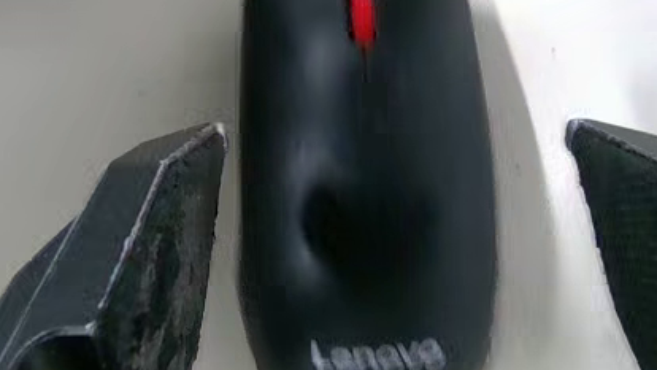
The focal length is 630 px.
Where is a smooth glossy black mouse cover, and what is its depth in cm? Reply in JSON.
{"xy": [362, 205], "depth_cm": 13.2}
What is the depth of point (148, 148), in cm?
8.2
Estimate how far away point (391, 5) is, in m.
0.147
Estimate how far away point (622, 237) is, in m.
0.086
